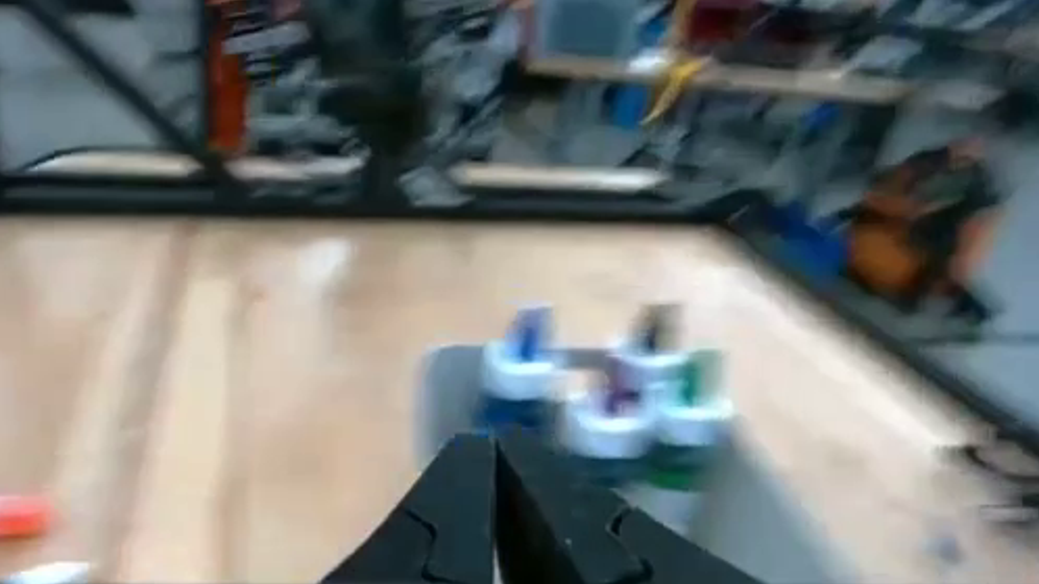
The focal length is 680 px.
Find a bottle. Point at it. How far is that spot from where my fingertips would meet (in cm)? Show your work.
Where the fingertips would meet: pixel (491, 448), depth ≈ 10.9 cm
Bottle: pixel (520, 361), depth ≈ 29.6 cm
Ahead = object depth − fingertip depth = 29.6 − 10.9 = 18.7 cm
Right of the fingertips ≈ 3.1 cm
Down from the fingertips ≈ -0.6 cm
Straight-line distance = √(ahead² + right² + down²) = √(18.7² + 3.1² + (-0.6)²) = 19.0 cm
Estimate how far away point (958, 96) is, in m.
2.721
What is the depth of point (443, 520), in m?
0.071
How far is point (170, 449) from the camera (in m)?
0.366
